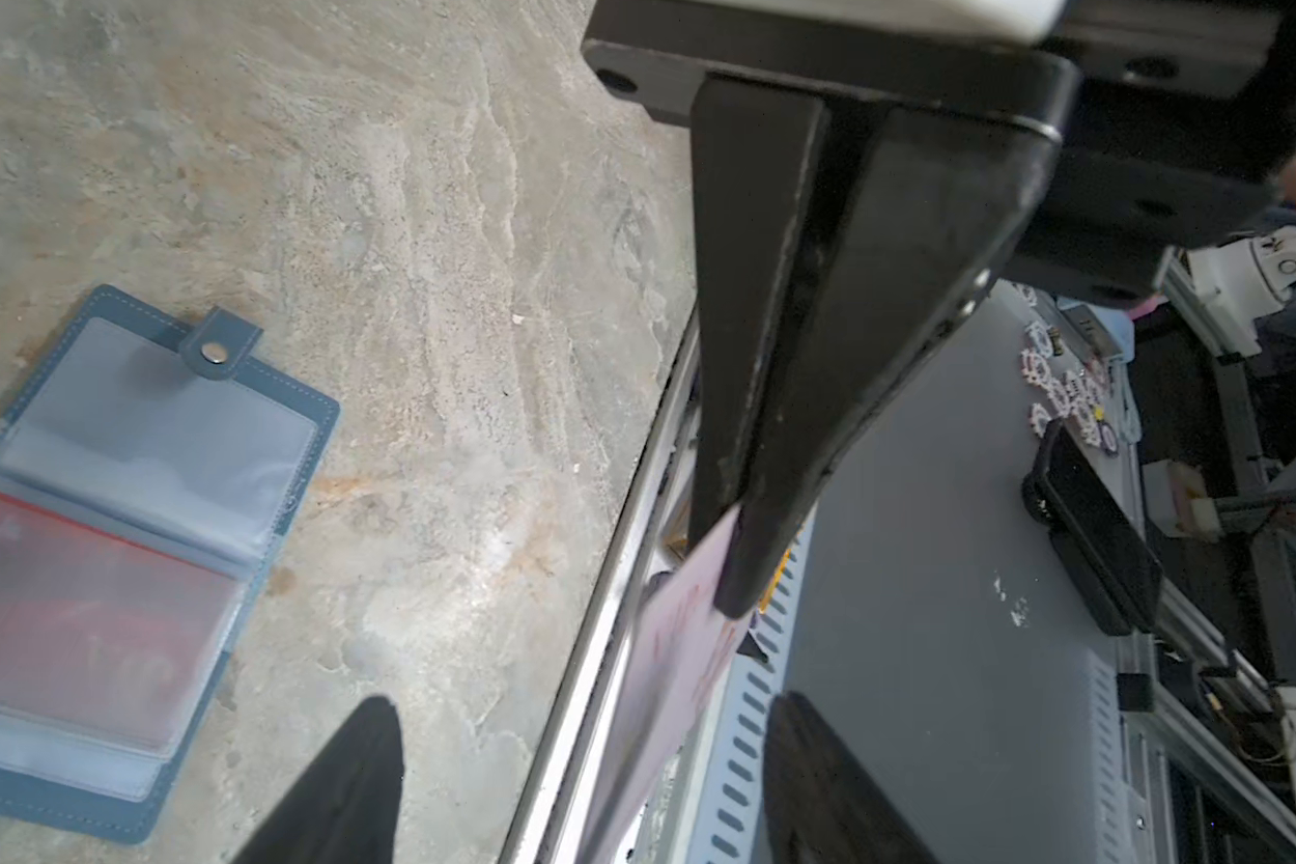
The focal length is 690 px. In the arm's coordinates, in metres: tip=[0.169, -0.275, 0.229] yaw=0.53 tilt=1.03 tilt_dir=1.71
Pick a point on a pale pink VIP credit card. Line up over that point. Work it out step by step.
Pale pink VIP credit card: at (65, 625)
Where the gripper would land: (251, 714)
Offset right in the image ≈ -0.065 m
Offset up in the image ≈ 0.025 m
Image right, in the arm's axes = (cos(yaw), sin(yaw)) = (cos(0.53), sin(0.53)) = (0.863, 0.506)
Image up, in the arm's axes = (-sin(yaw), cos(yaw)) = (-0.506, 0.863)
Move = offset right × image right + offset up × image up = -0.065 × (0.863, 0.506) + 0.025 × (-0.506, 0.863) = (-0.069, -0.011) m
New position = tip + move = (0.169, -0.275) + (-0.069, -0.011) = (0.100, -0.286) m
Length of the move = √((-0.069)² + (-0.011)²) = 0.070 m
Lined up before moving (within 0.02 m)? 0.070 ≥ 0.02, so no
